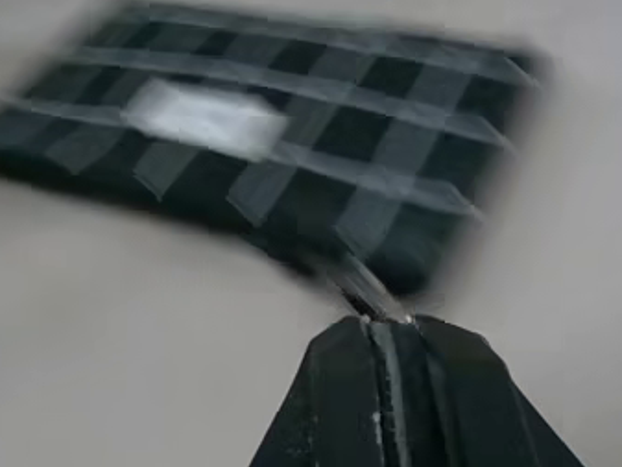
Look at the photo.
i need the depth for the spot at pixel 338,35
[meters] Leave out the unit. 0.309
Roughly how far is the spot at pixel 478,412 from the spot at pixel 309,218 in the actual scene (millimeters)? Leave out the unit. 174
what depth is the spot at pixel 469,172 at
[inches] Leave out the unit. 9.7
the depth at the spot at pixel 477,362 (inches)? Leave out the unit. 2.9
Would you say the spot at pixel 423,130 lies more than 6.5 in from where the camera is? Yep
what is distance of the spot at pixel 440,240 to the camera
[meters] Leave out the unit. 0.227
